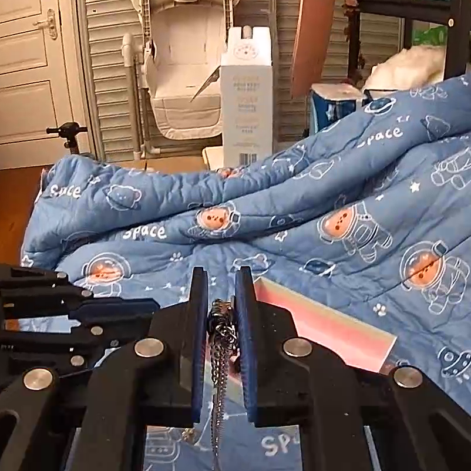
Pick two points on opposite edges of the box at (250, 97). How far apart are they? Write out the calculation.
Actual size ≈ 11.3 cm
Edges: (221, 97), (272, 97)
Size in the image = 272 - 221 = 51 px
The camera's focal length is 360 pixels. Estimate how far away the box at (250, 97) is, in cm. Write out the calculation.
Distance from the camera = focal length * actual size / size in the image = 360 * 11.3 / 51 = 79.8 cm
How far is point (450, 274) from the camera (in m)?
0.396
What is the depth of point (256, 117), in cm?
78.9
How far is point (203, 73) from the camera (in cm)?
149.6
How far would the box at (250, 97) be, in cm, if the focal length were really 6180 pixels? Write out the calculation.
Distance from the camera = focal length * actual size / size in the image = 6180 * 11.3 / 51 = 1369.3 cm
